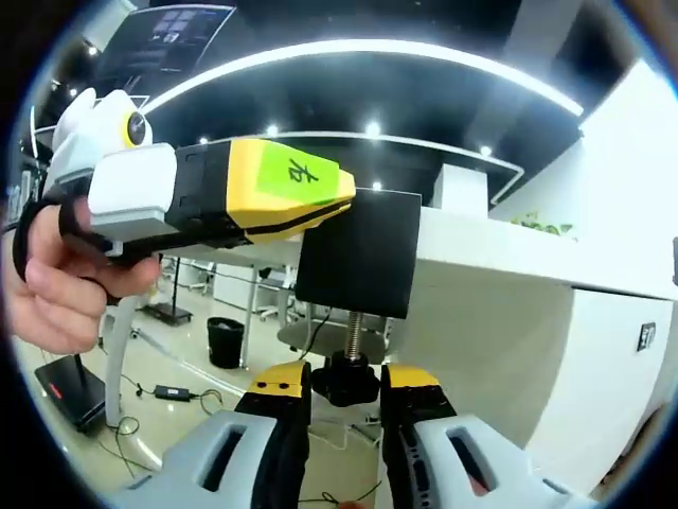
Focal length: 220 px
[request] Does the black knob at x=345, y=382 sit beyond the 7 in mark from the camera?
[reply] No.
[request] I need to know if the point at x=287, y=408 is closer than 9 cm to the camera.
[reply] Yes.
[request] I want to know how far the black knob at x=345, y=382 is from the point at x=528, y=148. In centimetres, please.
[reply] 410.6 cm.
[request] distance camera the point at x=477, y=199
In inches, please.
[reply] 123.2 in.
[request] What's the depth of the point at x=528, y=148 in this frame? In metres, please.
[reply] 2.419 m.
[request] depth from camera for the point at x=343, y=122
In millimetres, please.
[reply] 2881 mm.
